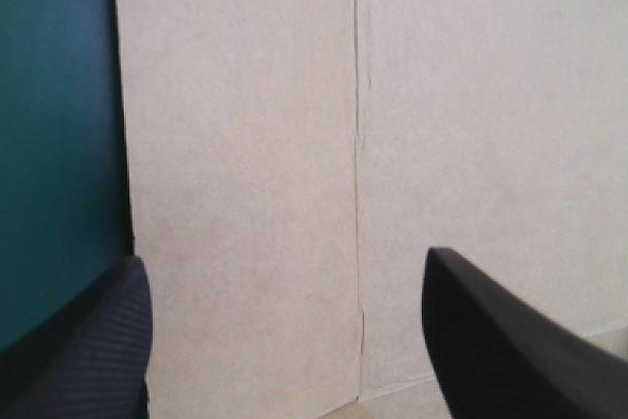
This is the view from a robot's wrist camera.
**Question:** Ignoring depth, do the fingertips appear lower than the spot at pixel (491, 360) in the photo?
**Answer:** No.

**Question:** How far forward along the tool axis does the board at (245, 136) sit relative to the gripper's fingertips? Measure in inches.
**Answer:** About 4.2in, forward only.

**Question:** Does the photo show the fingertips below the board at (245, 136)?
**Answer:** Yes.

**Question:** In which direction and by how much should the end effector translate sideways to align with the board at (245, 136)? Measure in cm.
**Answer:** It comes to 1.6cm left.

